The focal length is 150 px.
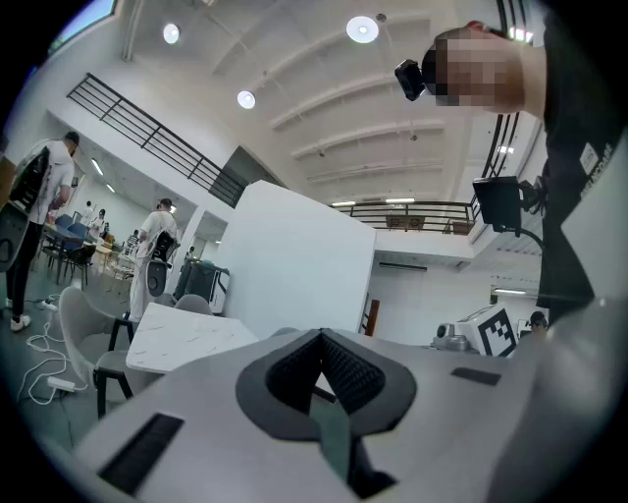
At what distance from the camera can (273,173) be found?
15.144ft

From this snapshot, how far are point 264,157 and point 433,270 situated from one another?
574.9 centimetres

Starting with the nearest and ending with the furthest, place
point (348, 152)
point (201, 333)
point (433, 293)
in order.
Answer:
1. point (201, 333)
2. point (433, 293)
3. point (348, 152)

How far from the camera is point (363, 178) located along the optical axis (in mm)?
5106

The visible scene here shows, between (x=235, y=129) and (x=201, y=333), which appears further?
(x=235, y=129)

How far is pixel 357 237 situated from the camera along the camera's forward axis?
1.723 m

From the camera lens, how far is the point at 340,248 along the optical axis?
5.805ft

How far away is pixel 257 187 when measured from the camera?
3496 mm

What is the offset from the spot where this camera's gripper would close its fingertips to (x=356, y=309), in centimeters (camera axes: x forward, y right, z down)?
(134.0, 42.2, 54.9)

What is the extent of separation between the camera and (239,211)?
134.58 inches

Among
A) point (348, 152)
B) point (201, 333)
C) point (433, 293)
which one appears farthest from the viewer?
point (348, 152)

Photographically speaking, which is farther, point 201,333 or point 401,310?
point 401,310

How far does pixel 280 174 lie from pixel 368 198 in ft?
11.876

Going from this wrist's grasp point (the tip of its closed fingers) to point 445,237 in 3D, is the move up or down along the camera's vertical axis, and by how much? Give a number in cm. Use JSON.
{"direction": "up", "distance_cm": 34.2}

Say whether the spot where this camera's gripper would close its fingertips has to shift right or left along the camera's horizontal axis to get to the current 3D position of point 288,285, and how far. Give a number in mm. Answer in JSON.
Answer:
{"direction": "left", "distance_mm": 351}

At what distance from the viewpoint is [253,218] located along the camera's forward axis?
2.948 metres

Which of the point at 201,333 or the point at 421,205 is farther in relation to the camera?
the point at 421,205

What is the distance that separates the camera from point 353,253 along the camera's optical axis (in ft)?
5.496

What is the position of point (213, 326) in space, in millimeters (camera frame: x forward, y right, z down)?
(796, -664, 488)

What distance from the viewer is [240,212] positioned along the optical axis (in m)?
3.366

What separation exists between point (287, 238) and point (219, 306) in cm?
173.8

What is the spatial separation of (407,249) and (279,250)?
95.42 inches

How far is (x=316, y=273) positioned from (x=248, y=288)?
1.217 m

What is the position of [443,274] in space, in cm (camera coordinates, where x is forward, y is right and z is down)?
(271.7, 288.4, 51.2)

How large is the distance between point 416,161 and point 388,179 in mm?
1236

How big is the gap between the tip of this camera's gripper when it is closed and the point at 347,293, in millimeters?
1533

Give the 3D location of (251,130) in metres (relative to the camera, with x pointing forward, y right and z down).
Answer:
(3.612, -1.961, -3.770)
